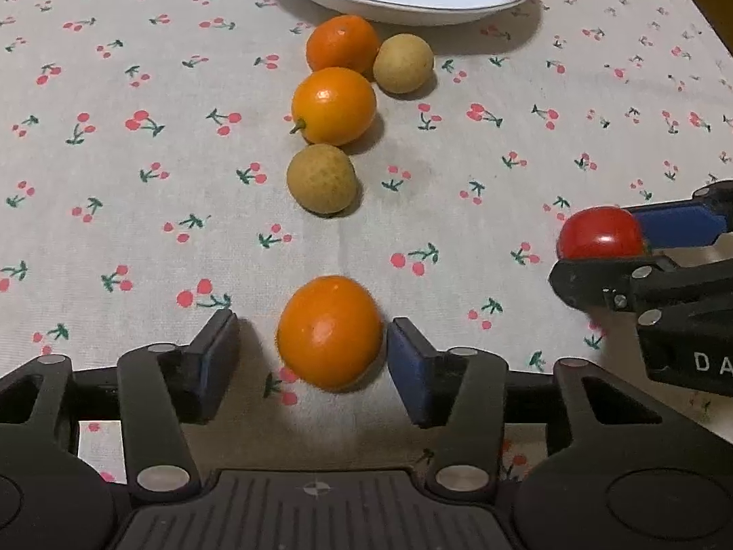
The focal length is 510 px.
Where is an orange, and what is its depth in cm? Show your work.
Location: (330, 324)
Edge pixels: (296, 374), (363, 289)
Apparent span = √((363 - 296)² + (374 - 289)²) = 108 px
Real span ≈ 3.2 cm
Distance = focal length · real span / apparent span = 510 · 3.2 / 108 = 15.1 cm
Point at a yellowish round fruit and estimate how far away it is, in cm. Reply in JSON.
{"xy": [405, 58], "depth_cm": 22.6}
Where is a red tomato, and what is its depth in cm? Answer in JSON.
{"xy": [597, 232], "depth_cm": 17.5}
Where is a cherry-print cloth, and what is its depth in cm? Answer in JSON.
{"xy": [66, 178], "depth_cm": 20.0}
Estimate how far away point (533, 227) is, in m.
0.206
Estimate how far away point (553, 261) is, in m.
0.197
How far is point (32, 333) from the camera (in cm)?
16.3
